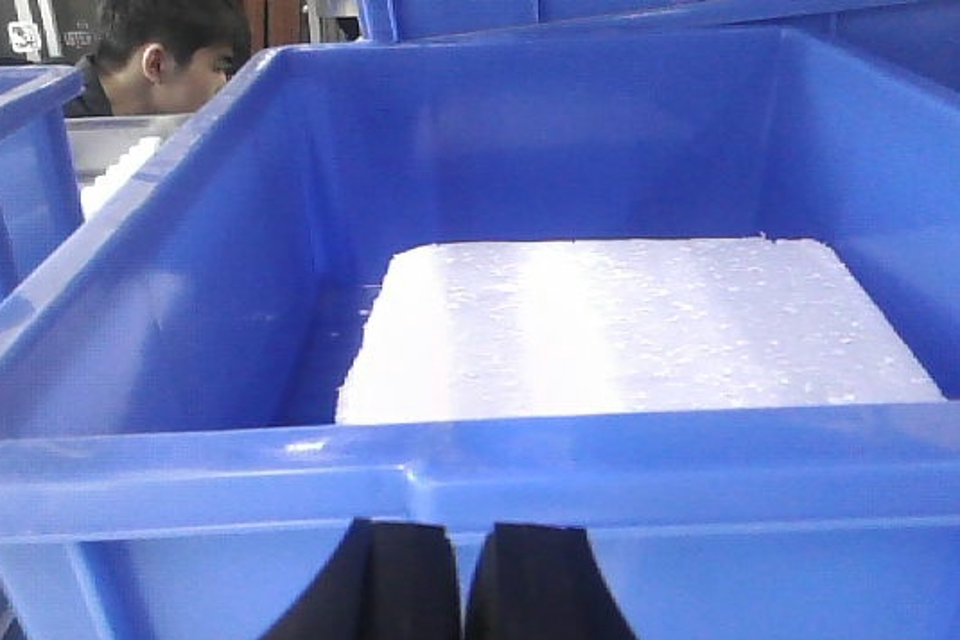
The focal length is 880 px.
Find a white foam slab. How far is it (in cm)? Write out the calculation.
Pixel: (641, 332)
Opposite edges: (363, 336), (883, 314)
Span in pixels = √((883 - 363)² + (336 - 314)²) = 520 px
Real span ≈ 23.7 cm
Distance from the camera = focal length · real span / span in pixels = 880 · 23.7 / 520 = 40.1 cm
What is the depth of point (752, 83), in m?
0.571
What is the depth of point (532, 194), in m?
0.609
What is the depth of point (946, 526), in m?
0.186
